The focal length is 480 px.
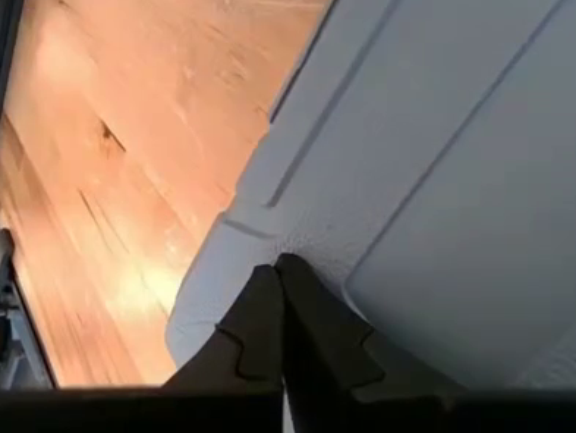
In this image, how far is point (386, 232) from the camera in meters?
0.10

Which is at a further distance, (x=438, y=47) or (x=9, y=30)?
(x=9, y=30)

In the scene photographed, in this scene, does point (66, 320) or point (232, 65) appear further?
point (66, 320)

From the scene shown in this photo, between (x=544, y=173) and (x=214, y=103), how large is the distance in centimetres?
9.9

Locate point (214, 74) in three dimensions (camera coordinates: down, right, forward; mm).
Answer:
(-45, -23, 149)

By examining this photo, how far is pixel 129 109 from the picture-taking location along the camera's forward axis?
7.19 inches

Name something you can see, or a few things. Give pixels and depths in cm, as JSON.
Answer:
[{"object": "case lid", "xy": [510, 169], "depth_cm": 8.5}]

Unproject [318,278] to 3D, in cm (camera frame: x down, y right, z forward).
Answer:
(1.3, 0.6, 10.1)

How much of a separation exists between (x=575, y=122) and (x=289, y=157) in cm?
5.8

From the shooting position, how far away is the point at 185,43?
0.16 meters

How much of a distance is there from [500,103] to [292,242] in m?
0.05

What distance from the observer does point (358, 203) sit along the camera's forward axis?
103 mm

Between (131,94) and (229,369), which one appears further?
(131,94)

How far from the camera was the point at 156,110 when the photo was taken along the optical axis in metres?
0.17

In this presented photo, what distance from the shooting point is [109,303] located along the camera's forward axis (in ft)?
0.65

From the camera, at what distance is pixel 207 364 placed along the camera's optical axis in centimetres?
6.3

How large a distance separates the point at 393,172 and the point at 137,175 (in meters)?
0.12

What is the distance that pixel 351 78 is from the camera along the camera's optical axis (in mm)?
103
